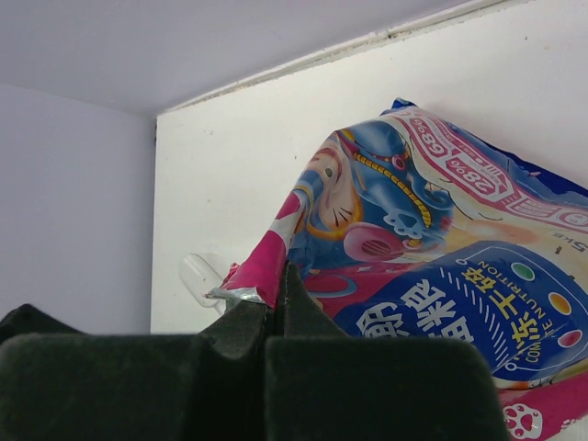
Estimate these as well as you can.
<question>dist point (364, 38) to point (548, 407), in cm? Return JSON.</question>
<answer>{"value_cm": 45.3}</answer>
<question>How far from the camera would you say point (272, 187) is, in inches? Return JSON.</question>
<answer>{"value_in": 23.3}</answer>
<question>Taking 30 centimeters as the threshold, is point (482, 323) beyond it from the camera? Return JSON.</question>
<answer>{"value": false}</answer>
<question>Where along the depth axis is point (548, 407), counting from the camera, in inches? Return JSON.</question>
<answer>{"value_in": 8.0}</answer>
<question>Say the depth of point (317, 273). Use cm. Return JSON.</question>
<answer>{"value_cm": 17.6}</answer>
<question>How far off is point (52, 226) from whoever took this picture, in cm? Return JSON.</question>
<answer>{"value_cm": 75.2}</answer>
